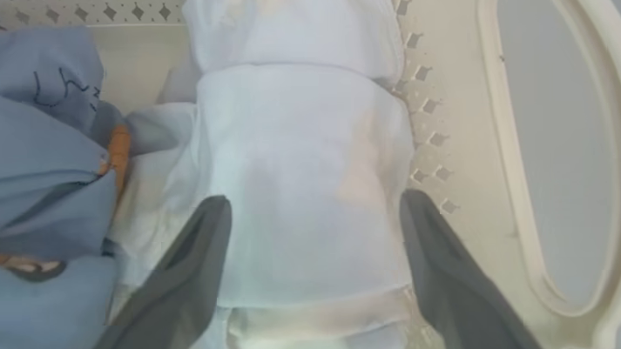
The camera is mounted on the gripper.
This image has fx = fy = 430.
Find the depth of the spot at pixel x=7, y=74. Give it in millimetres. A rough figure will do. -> 174 mm
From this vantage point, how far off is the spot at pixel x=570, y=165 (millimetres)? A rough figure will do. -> 319 mm
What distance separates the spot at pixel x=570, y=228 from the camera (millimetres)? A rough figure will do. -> 317 mm
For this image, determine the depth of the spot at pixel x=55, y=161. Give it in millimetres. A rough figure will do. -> 150 mm
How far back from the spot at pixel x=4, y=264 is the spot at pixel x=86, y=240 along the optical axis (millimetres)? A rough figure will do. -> 23 mm
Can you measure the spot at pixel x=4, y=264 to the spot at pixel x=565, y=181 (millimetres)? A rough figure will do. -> 340 mm
